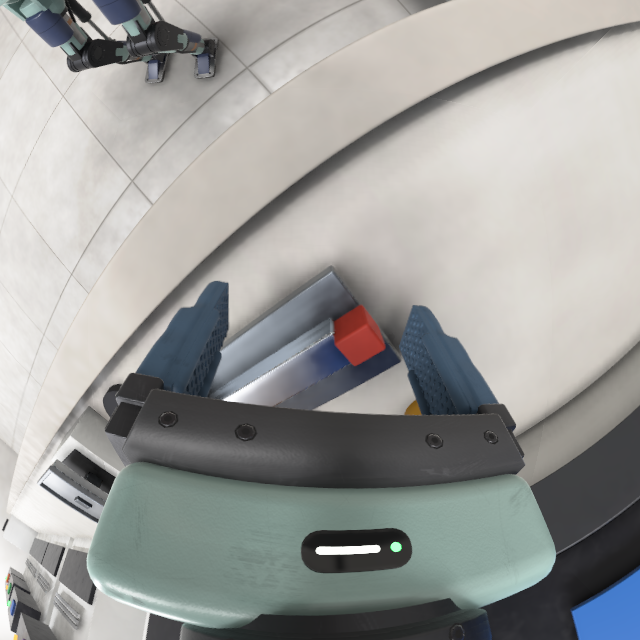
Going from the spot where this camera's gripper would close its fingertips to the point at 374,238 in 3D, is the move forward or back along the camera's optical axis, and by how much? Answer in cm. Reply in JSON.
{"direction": "forward", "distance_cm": 4.6}

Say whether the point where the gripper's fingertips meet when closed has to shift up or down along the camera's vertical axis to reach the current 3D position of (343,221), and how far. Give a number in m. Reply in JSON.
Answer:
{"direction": "up", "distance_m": 0.065}

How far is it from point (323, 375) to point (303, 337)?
0.030 m

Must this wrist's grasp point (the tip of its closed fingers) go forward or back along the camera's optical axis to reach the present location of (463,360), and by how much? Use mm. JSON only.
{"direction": "back", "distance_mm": 43}

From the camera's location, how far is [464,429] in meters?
0.066

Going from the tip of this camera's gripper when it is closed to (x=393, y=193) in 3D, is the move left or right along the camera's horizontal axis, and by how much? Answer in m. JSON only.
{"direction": "right", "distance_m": 0.050}

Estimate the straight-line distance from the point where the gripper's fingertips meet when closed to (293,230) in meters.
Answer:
0.075

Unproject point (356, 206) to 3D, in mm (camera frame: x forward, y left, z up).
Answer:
(188, -24, 76)

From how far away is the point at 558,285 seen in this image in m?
0.219

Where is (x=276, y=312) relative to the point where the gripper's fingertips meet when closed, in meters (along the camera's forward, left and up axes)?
(0.055, 0.031, 0.003)

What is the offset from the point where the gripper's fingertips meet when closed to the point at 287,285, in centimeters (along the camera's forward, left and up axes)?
(6.3, 2.4, 2.4)

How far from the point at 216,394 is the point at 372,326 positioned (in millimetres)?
142

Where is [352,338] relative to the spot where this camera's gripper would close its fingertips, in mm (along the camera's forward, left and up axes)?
(26, -20, -13)

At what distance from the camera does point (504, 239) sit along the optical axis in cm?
19.8

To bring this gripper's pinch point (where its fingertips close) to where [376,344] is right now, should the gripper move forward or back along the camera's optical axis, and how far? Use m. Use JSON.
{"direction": "forward", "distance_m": 0.029}

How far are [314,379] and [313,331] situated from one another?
35 millimetres

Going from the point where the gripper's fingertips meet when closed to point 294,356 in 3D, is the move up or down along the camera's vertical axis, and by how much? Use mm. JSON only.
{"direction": "down", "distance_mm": 26}

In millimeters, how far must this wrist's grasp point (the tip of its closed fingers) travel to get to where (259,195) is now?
76

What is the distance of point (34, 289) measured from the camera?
3.577ft

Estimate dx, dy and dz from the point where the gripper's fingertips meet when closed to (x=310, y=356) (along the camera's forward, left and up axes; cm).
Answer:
(4.4, 0.6, -2.6)
